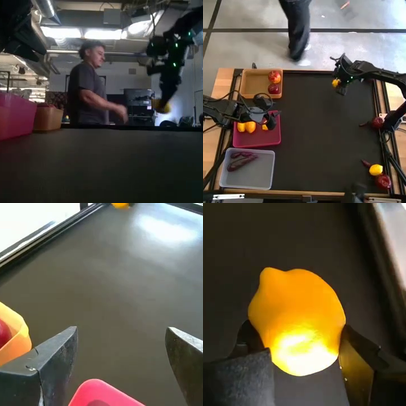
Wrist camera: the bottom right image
Please report the distance between the lens and the yellow lemon located at (296, 335). Report lengths in inches. Roughly is fine. Reply in plain English. -> The distance from the camera to the yellow lemon located at (296, 335) is 3 inches.
Estimate depth: the point at (308, 376). Report lengths in inches. Roughly is fine. Reply in plain English. -> The estimated depth of the point at (308, 376) from the camera is 8 inches.
Out of the point at (395, 362) and the point at (230, 313), which one is the farther away? Reply in plain English. -> In terms of distance to the camera, between the point at (395, 362) and the point at (230, 313) the larger belongs to the point at (230, 313).
Between the point at (303, 225) and the point at (274, 331), which is nearer the lens? Reply in plain English. -> Of the point at (274, 331) and the point at (303, 225), the camera is closer to the point at (274, 331).
Please tell me the depth of the point at (227, 230) as seen from the camera. Report lengths in inches. Roughly is fine. Reply in plain English. -> The picture puts the point at (227, 230) at a depth of 7 inches.
What depth does the camera see the point at (338, 397) at, in inches? Roughly is fine. Reply in plain English. -> The camera sees the point at (338, 397) at a depth of 8 inches.
Measure the straight-line distance from the point at (274, 331) to the point at (395, 362). Report lengths in inches. Roughly is fine. Reply in plain English. -> The vector from the point at (274, 331) to the point at (395, 362) has a length of 2 inches.
